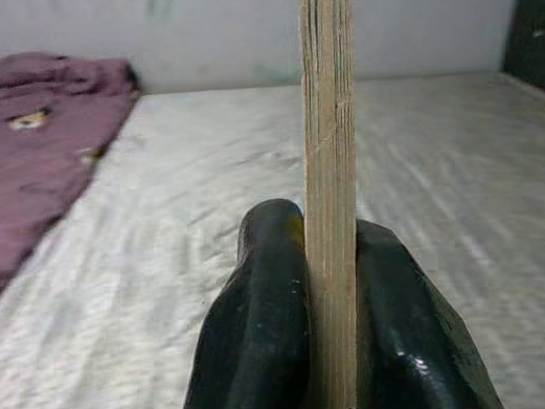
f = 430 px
[request] Let me know the depth of point (477, 139).
[reply] 0.998 m
[request] Does point (3, 186) lie farther from the camera than point (84, 245)? Write 1 for yes and 0 for no.
[reply] 1
[request] Is point (38, 156) nearer than 2 m to the camera or not? Write 1 for yes and 0 for no.
[reply] 1
[request] In terms of distance to the camera, which is greater: point (231, 289) or point (209, 165)?
[reply] Point (209, 165)
[request] Point (537, 232) is less than 0.3 m from camera, true? Write 1 for yes and 0 for no.
[reply] 0
[request] Report the point-to-point distance between point (231, 289) and point (477, 139).
[reply] 1.068 m
